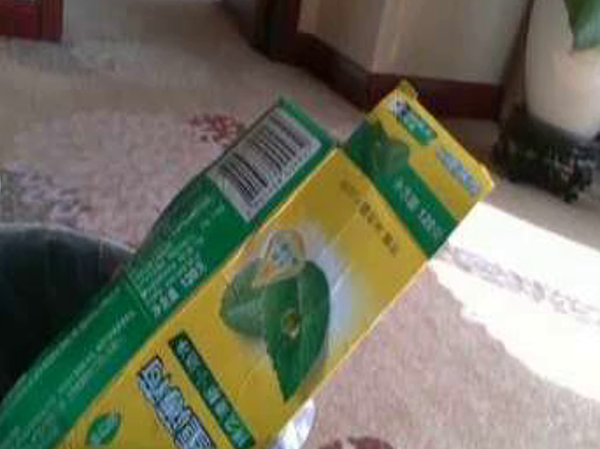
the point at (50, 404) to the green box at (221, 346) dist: 0.05m
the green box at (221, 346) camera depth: 0.16m
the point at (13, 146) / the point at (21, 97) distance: 0.26m
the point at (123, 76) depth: 1.67m
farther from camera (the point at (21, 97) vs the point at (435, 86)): the point at (435, 86)
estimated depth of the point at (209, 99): 1.68m
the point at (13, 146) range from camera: 1.17m
